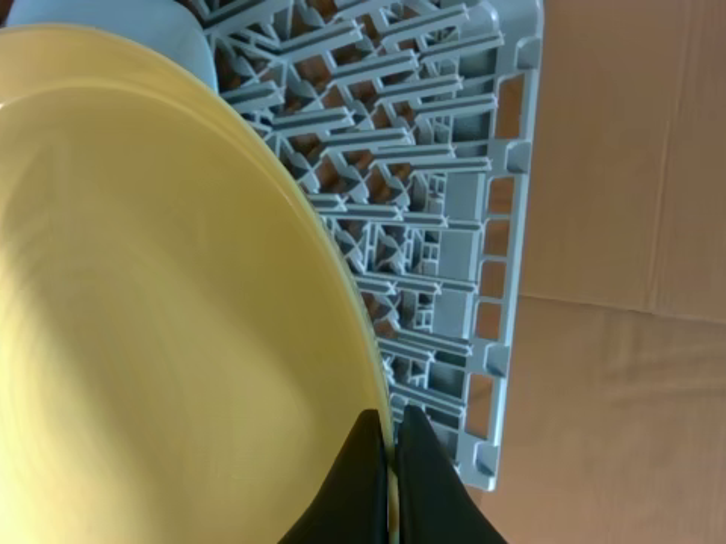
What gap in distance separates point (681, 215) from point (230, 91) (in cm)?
45.8

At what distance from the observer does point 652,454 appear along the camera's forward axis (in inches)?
20.04

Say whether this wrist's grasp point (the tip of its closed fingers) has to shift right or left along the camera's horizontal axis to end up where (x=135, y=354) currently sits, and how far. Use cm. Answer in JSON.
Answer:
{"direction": "left", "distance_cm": 5.7}

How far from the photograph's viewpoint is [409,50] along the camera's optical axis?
16.52 inches

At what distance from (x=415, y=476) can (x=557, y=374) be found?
0.576m

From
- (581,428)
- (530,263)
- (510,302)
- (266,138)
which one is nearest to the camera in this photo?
(266,138)

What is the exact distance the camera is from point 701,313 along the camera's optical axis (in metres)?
0.483

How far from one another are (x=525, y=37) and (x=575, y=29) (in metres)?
0.200

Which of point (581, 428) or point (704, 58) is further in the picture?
point (581, 428)

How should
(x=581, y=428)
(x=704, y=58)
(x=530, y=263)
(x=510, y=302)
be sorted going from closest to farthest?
(x=510, y=302), (x=704, y=58), (x=581, y=428), (x=530, y=263)

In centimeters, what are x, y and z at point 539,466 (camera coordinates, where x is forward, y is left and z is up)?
(59.6, -21.8, -24.0)

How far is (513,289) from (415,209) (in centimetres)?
11.8

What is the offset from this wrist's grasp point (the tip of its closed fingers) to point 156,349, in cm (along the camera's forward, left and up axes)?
(2.1, 5.1, 1.6)

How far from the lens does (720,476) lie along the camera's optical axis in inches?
18.32

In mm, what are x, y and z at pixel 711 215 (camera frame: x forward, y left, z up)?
(480, -353, 57)

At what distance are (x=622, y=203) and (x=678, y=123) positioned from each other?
9.8 cm

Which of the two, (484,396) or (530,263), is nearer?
(484,396)

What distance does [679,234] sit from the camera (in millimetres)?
499

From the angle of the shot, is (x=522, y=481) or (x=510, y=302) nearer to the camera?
(x=510, y=302)

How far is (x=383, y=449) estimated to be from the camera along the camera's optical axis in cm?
7.9

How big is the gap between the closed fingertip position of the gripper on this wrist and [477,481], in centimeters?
42.1

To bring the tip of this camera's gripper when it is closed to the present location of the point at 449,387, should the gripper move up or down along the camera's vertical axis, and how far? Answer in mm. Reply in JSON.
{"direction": "down", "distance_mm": 81}

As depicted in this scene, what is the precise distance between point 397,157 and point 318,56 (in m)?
0.111

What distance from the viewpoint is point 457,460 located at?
47.9 centimetres

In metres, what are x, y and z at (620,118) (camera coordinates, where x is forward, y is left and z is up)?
(0.546, -0.295, 0.175)

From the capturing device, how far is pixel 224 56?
0.328m

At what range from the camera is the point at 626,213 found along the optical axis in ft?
1.763
